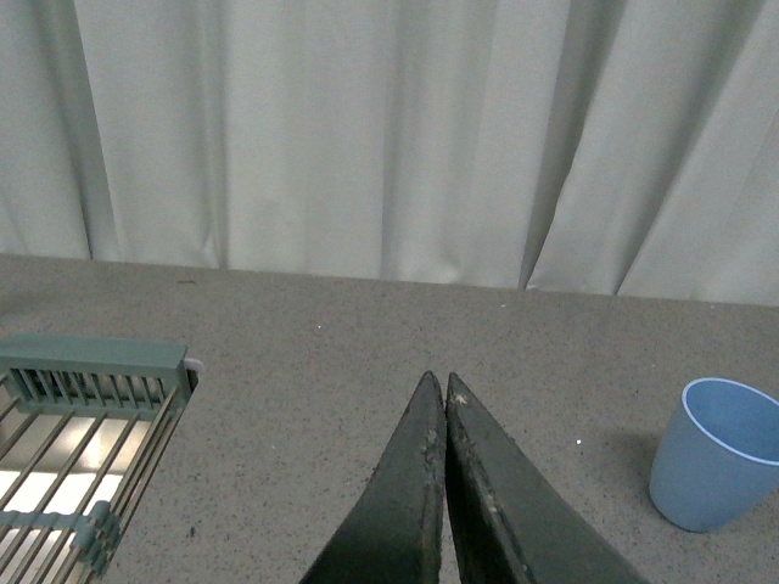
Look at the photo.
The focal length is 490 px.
<question>What's the approach distance from the fingertips to the blue cup at pixel (x=715, y=467)?
[A] 10.5 cm [B] 5.2 cm [C] 14.8 cm [D] 7.4 cm</question>
<answer>[C] 14.8 cm</answer>
<question>How much should the hand move in the plane perpendicular to the gripper's axis to point right at the blue cup at pixel (x=715, y=467)?
[A] 21.3 cm right, 19.4 cm down [B] 21.3 cm left, 19.4 cm up [C] 21.3 cm right, 19.4 cm up [D] 21.3 cm left, 19.4 cm down</question>
<answer>[A] 21.3 cm right, 19.4 cm down</answer>
